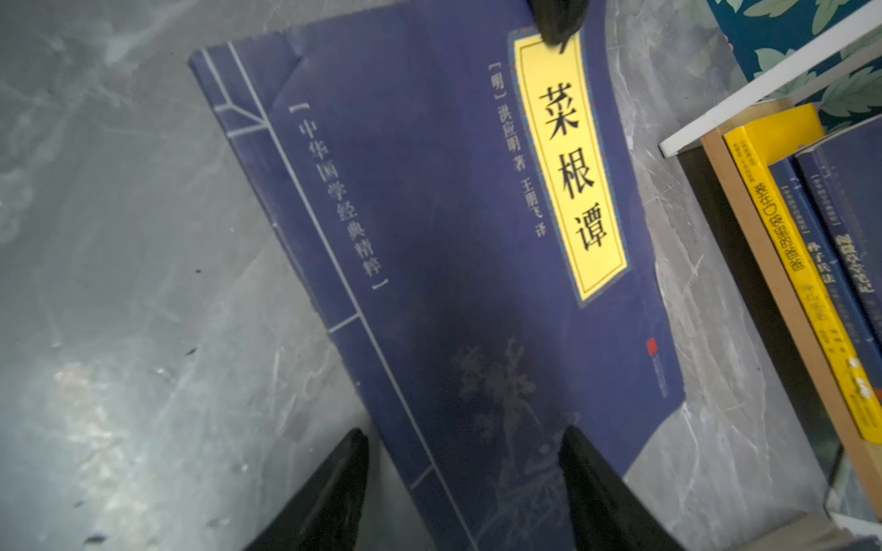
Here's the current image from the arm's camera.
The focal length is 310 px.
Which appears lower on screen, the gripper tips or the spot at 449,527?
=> the spot at 449,527
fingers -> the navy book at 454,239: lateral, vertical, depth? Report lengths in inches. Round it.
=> left: 0, up: 2, forward: 1
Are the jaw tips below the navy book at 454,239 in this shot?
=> yes
